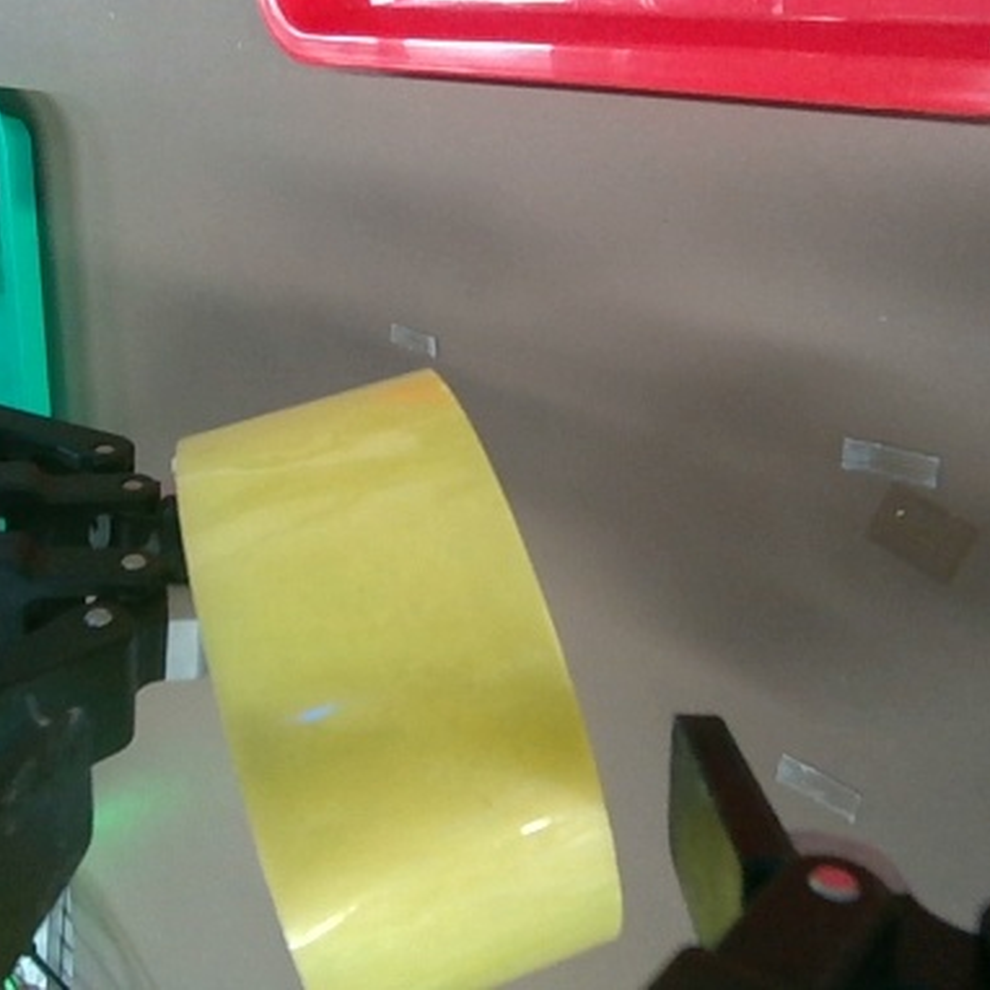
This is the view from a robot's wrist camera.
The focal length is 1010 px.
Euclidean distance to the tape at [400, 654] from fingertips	0.023 m.
